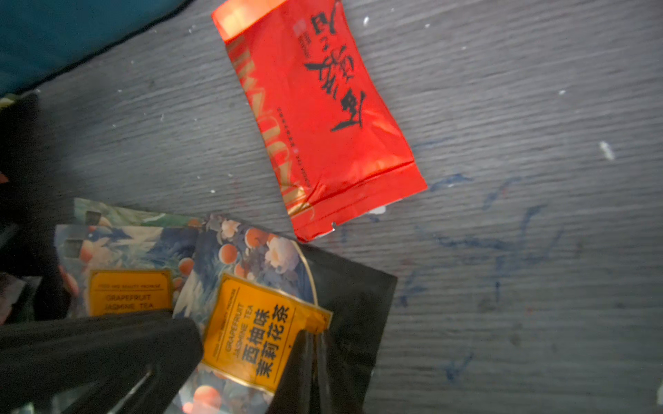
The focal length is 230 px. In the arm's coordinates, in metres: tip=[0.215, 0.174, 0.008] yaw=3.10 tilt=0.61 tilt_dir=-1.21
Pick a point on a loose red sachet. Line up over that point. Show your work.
Loose red sachet: at (323, 115)
Going straight down, the gripper lands at: (322, 340)
Gap right in the picture ~ 0.004 m
Gap up in the picture ~ 0.083 m
Picture right, in the arm's axes = (cos(yaw), sin(yaw)) = (cos(3.10), sin(3.10)) = (-0.999, 0.042)
Picture up, in the arm's axes = (-sin(yaw), cos(yaw)) = (-0.042, -0.999)
Move = gap right * picture right + gap up * picture up = 0.004 * (-0.999, 0.042) + 0.083 * (-0.042, -0.999) = (-0.007, -0.083) m
Target = tip + move = (0.215, 0.174) + (-0.007, -0.083) = (0.208, 0.091) m
Length of the move = sqrt((-0.007)**2 + (-0.083)**2) = 0.083 m
Lined up to begin with (within 0.02 m)? 0.083 >= 0.02, so no
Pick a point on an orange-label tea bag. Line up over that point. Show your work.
Orange-label tea bag: at (251, 323)
Going straight down, the gripper lands at: (322, 340)
Gap right in the picture ~ -0.026 m
Gap up in the picture ~ 0.008 m
Picture right, in the arm's axes = (cos(yaw), sin(yaw)) = (cos(3.10), sin(3.10)) = (-0.999, 0.042)
Picture up, in the arm's axes = (-sin(yaw), cos(yaw)) = (-0.042, -0.999)
Move = gap right * picture right + gap up * picture up = -0.026 * (-0.999, 0.042) + 0.008 * (-0.042, -0.999) = (0.026, -0.009) m
Target = tip + move = (0.215, 0.174) + (0.026, -0.009) = (0.241, 0.165) m
Length of the move = sqrt(0.026**2 + (-0.009)**2) = 0.028 m
Lined up to begin with (within 0.02 m)? 0.028 >= 0.02, so no
